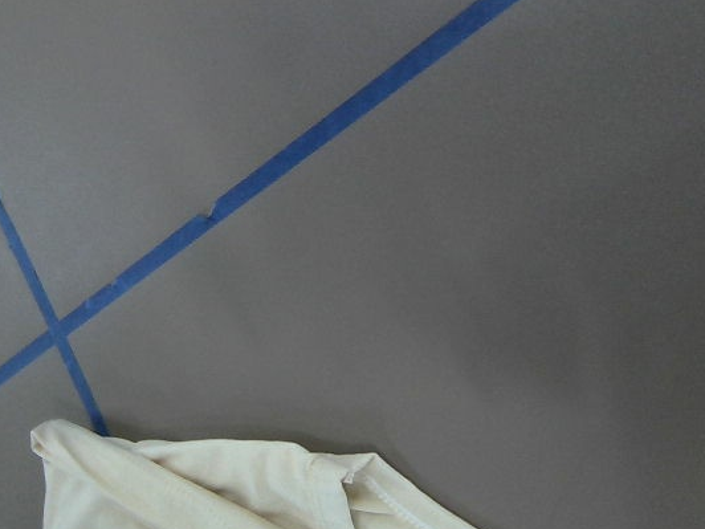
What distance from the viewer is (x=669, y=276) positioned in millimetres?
223

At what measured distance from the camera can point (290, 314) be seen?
0.934 feet

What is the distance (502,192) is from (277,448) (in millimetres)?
160

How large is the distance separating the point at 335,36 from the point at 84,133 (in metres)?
0.15

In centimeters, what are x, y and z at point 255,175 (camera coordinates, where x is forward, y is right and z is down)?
(28.2, -4.5, -4.1)

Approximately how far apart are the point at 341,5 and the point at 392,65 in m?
0.04

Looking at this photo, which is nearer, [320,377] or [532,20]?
[532,20]

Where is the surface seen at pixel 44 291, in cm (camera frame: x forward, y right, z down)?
(35.0, -17.8, 1.5)

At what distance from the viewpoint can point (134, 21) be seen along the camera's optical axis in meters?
0.30

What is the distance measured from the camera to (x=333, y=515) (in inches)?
11.14

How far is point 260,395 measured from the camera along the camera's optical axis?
298 mm

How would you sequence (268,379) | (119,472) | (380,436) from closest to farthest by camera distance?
(380,436) < (268,379) < (119,472)

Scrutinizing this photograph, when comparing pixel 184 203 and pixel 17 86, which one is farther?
pixel 17 86

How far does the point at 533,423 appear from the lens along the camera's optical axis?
24.8 centimetres

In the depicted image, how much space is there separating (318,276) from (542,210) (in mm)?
100

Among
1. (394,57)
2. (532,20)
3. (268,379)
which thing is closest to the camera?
(532,20)

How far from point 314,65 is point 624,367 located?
17.6 centimetres

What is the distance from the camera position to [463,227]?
0.822 feet

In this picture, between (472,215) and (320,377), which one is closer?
(472,215)

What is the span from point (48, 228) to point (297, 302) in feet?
0.54

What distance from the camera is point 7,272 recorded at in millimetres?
362

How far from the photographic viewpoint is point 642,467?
0.23 m

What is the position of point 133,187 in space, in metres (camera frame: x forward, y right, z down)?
(0.314, -0.114, -0.040)
